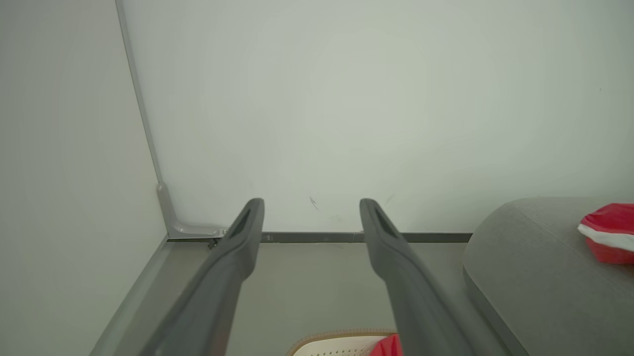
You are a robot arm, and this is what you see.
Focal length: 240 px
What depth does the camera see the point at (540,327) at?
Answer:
451 mm
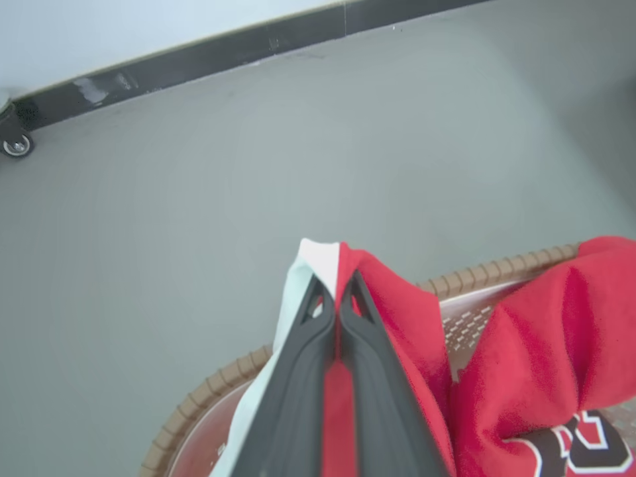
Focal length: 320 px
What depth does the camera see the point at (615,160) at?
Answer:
351 mm
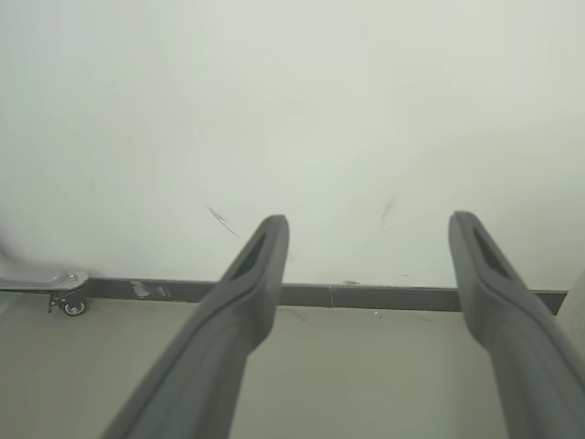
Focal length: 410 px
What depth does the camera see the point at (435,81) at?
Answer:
479 mm
